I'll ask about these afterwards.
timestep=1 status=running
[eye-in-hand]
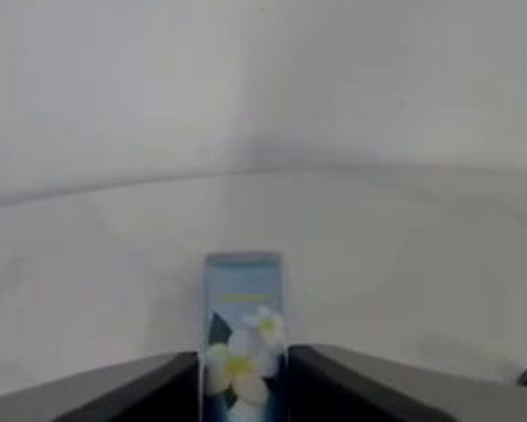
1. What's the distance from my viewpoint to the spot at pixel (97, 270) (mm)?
About 142 millimetres from the camera.
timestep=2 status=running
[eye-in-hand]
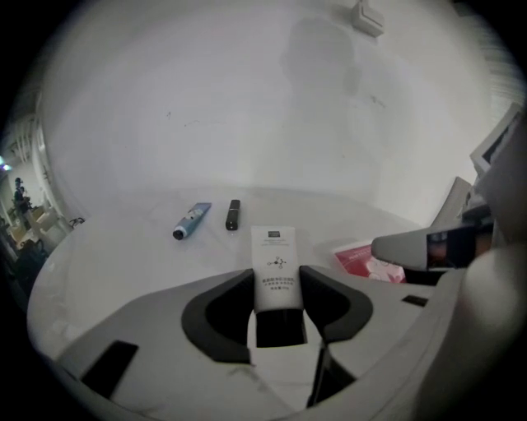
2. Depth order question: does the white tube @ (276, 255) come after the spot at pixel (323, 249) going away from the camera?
No.
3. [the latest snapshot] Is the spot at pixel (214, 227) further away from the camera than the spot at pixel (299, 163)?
No.
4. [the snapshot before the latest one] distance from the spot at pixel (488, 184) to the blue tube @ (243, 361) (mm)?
It comes to 236 millimetres.
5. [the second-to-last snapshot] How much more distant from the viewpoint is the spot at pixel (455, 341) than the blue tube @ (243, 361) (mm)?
21 millimetres, approximately.
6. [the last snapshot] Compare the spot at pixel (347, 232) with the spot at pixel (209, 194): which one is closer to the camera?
The spot at pixel (347, 232) is in front.
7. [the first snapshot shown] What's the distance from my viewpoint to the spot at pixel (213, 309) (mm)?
Estimated at 116 millimetres.
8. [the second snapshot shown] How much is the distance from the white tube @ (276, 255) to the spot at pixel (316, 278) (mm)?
About 39 millimetres apart.
